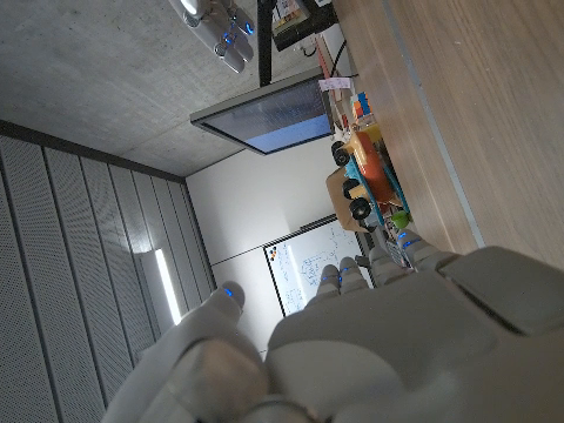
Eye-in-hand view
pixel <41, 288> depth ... 1.26 m
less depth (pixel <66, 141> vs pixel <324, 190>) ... Pixel <66, 141>
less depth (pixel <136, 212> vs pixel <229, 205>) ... Pixel <136, 212>
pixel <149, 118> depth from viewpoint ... 1.72 m
